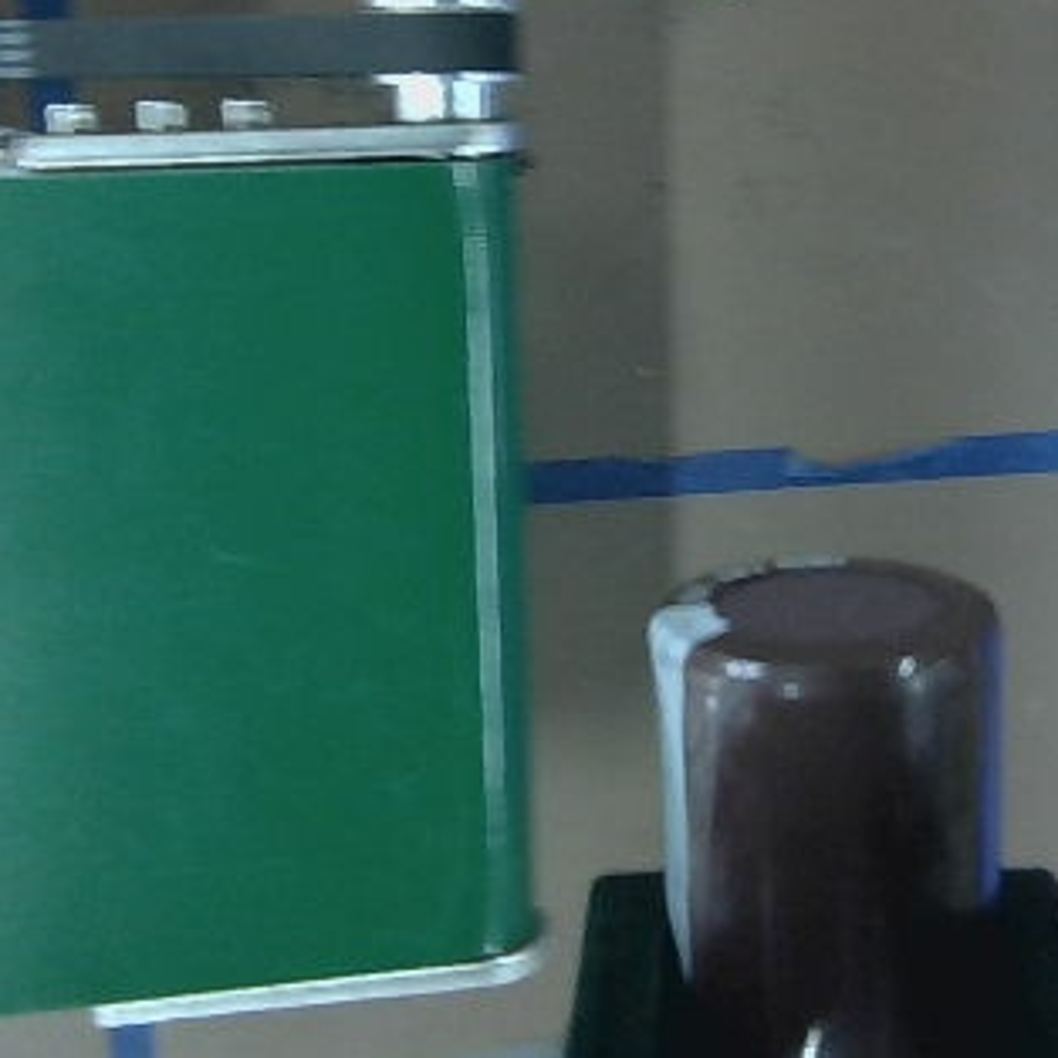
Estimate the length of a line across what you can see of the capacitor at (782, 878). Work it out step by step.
Actual size ≈ 3.0 cm
Endpoints: (667, 878), (995, 878)
Size in pixels = 995 − 667 = 328 px
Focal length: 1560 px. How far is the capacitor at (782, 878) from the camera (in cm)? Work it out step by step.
Depth = focal length × actual size ÷ size in pixels = 1560 × 3.0 ÷ 328 = 14.3 cm
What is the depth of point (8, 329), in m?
0.260
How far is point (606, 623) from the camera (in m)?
0.354
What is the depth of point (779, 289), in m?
0.347
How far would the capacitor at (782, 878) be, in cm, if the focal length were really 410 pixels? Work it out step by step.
Depth = focal length × actual size ÷ size in pixels = 410 × 3.0 ÷ 328 = 3.8 cm
